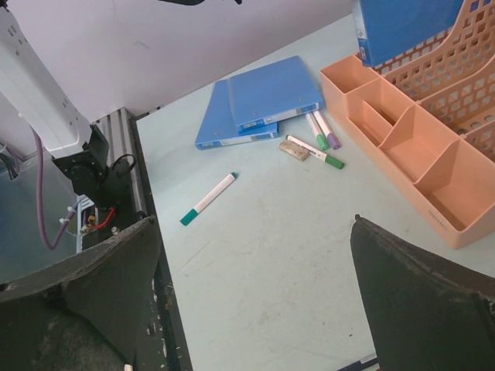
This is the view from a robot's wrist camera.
> With the gripper not moving, is it right or left that the teal cap at <192, 214> must go in the image to align with it?
right
> Tell me if the white marker at <231, 178> is on the left or right side of the fingertips as seen in the image.
left
> After the gripper moves 10 centimetres in its pointing direction, are the fingertips beyond the point level with the white marker at <231, 178>?
no
